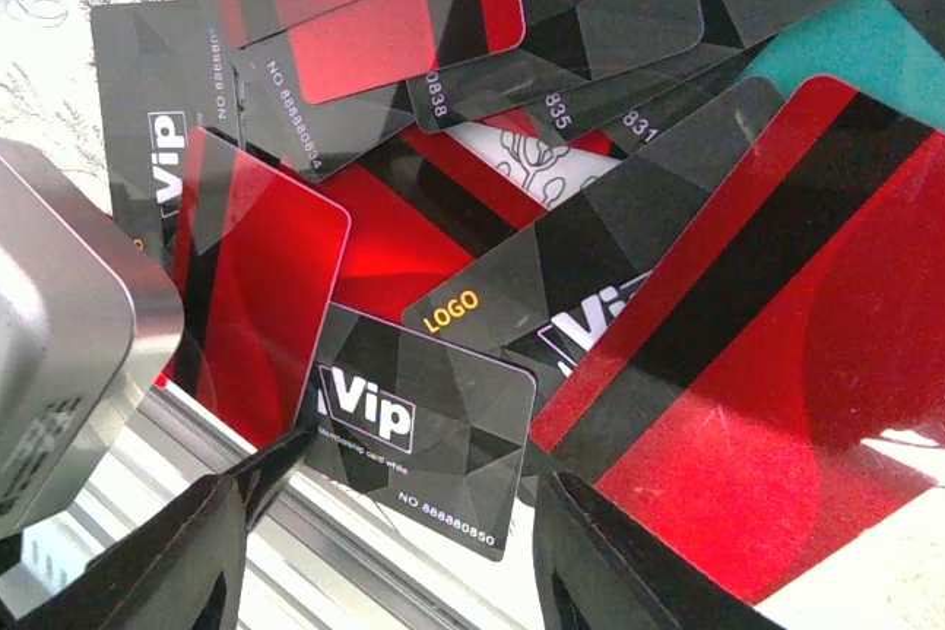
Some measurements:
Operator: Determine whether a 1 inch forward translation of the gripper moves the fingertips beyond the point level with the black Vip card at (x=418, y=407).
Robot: no
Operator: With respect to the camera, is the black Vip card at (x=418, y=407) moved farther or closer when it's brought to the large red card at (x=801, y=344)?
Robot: closer
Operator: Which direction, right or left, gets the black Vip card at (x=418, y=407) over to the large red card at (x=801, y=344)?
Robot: right
